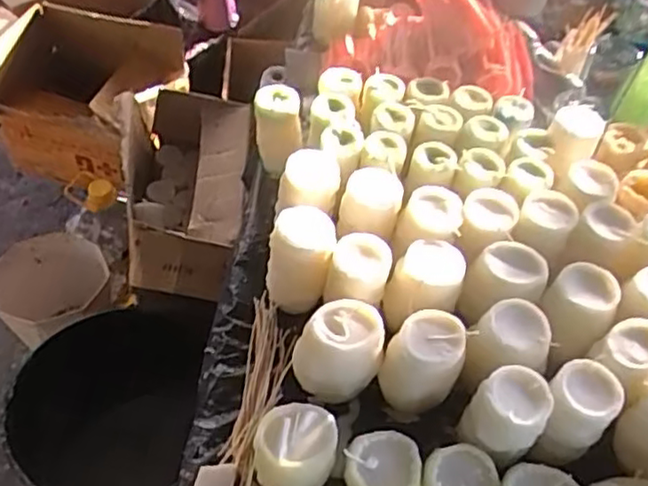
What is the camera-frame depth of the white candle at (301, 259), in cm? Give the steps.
Edge pixels: (312, 206), (283, 311)
Actual size across the line of sight ≈ 11.1 cm
Size in pixels = √((312 - 283)² + (311 - 206)²) = 109 px
Focal length ≈ 680 px
Depth = focal length · actual size / size in pixels = 680 · 11.1 / 109 = 69.2 cm
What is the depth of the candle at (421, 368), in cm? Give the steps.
Edge pixels: (421, 310), (421, 412)
Actual size across the line of sight ≈ 9.9 cm
Size in pixels = 412 - 310 = 102 px
Depth = focal length · actual size / size in pixels = 680 · 9.9 / 102 = 66.0 cm
